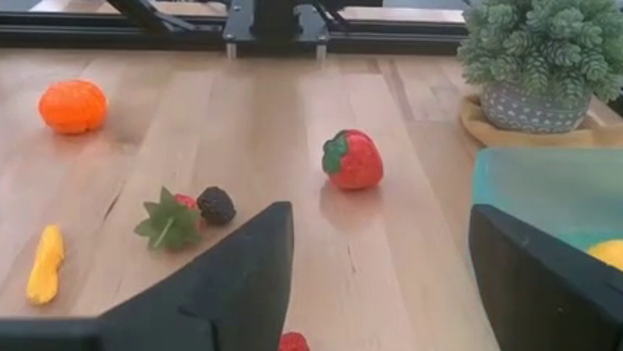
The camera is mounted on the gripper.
Relative to the gripper, is the bushy plant on the left? Write 1 for yes and 0 for no. Answer: 0
Verify: TCP axis passes within 4.4 centimeters of the strawberry located at (354, 169). Write 1 for yes and 0 for no. Answer: 0
From the wrist camera view, is the orange located at (72, 104) on the gripper's left side? Write 1 for yes and 0 for no. Answer: 1
